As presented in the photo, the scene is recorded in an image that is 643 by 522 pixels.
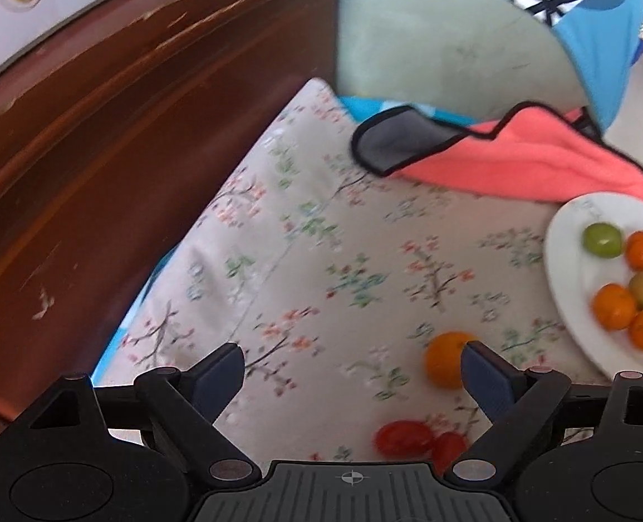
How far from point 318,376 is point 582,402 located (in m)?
0.169

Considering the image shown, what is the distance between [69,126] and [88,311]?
0.350ft

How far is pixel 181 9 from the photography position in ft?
0.554

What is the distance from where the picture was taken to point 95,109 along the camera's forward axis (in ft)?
0.495

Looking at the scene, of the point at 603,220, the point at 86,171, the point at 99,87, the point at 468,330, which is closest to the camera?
the point at 99,87

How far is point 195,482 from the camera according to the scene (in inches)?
2.48

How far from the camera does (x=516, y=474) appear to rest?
0.060 m

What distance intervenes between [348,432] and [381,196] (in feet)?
0.613

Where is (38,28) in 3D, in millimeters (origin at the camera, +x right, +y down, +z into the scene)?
(-132, -104, 135)

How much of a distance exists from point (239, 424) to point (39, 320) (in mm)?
120

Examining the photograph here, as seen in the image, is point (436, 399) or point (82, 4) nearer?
point (82, 4)

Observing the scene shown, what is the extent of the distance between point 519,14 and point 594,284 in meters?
0.255

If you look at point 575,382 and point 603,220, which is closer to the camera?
point 575,382

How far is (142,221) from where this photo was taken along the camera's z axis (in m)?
0.226

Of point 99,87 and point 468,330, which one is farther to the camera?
point 468,330

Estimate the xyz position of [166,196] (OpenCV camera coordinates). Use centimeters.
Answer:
(-9.5, -3.9, 23.9)

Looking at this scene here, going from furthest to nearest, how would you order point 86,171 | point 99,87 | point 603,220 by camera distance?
point 603,220
point 86,171
point 99,87

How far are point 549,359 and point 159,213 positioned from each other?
25.6 cm

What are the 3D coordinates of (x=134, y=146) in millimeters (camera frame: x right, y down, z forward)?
(-100, -59, 199)

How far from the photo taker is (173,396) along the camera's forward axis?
0.290ft

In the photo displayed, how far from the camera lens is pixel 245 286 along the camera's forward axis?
10.56 inches

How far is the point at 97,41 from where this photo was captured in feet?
0.443

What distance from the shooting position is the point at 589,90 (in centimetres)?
32.3
